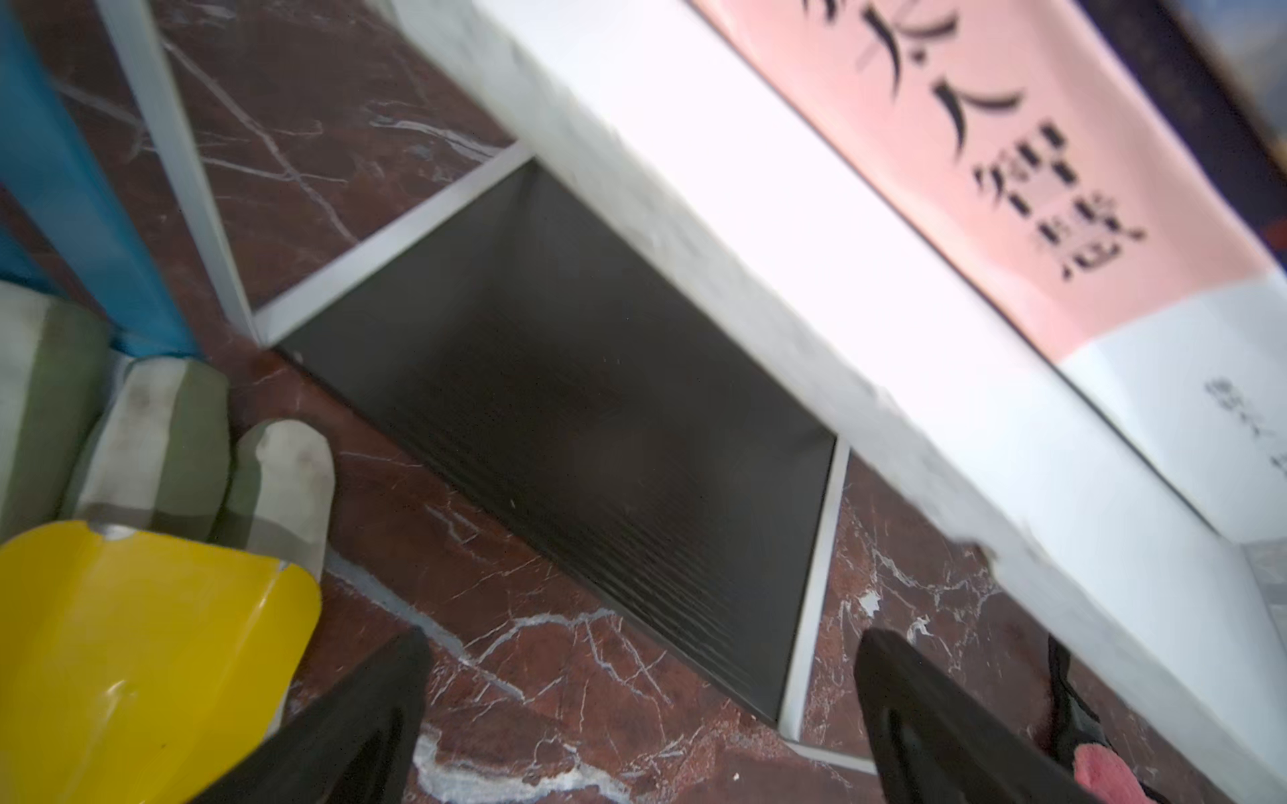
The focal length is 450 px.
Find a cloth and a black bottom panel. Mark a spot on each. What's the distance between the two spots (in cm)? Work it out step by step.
Cloth: at (1104, 772), depth ≈ 31.7 cm
Black bottom panel: at (578, 418), depth ≈ 24.1 cm
Difference across the image ≈ 43.3 cm
Depth difference = 31.7 - 24.1 = 7.6 cm
Total distance = √(difference across the image² + depth difference²) = √(43.3² + 7.6²) = 44.0 cm
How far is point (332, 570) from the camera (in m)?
0.17
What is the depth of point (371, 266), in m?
0.22
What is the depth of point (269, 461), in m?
0.16
